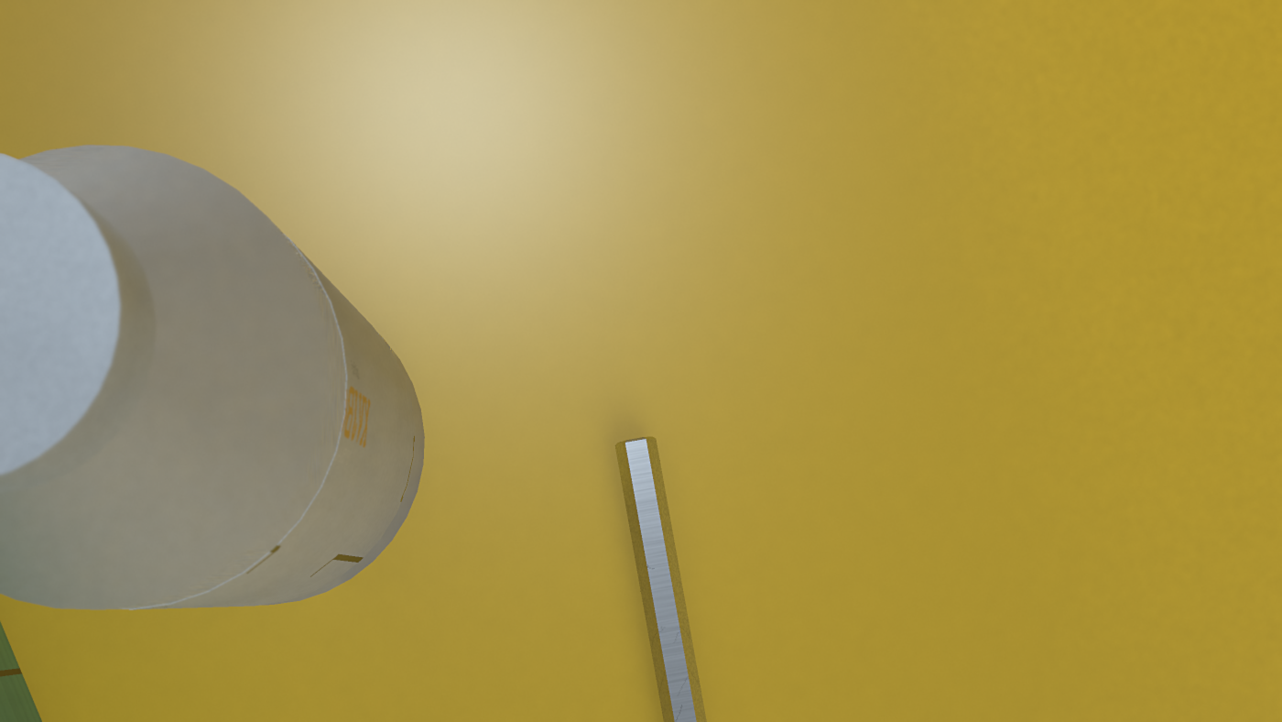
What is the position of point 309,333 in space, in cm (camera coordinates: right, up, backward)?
(-3.7, 0.3, -21.3)

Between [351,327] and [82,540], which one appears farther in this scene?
[351,327]

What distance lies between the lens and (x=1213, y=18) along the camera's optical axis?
0.33m

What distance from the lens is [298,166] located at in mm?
324

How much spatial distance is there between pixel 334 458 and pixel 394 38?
118 millimetres

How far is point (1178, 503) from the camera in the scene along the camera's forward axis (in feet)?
1.04

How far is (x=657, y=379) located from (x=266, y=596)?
79 millimetres

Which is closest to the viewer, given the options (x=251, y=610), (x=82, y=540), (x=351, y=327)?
(x=82, y=540)

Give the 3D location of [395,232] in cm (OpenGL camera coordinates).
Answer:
(-4.1, 2.2, -32.3)

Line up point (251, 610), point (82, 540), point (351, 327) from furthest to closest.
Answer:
1. point (251, 610)
2. point (351, 327)
3. point (82, 540)

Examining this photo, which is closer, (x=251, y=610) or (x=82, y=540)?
(x=82, y=540)

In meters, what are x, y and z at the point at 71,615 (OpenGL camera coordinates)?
(-0.093, -0.042, -0.315)

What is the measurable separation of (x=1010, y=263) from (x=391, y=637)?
12.0 centimetres

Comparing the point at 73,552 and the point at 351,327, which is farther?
the point at 351,327

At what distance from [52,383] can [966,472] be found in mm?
184

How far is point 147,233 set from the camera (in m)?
0.19

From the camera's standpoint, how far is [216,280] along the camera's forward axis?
0.654 ft

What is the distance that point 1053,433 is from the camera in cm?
31.9

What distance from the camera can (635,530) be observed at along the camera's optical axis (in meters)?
0.31

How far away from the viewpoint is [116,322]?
0.17 metres

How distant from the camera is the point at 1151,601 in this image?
0.32 m

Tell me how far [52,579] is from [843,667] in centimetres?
14.8

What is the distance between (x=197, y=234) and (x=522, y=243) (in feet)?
0.41
